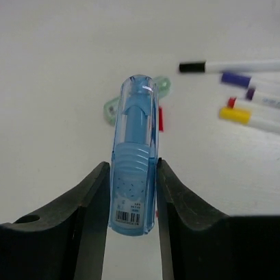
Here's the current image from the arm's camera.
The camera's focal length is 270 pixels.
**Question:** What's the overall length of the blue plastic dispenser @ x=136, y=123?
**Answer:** About 90 mm

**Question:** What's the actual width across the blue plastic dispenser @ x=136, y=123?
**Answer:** About 25 mm

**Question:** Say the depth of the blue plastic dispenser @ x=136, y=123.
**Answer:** About 151 mm

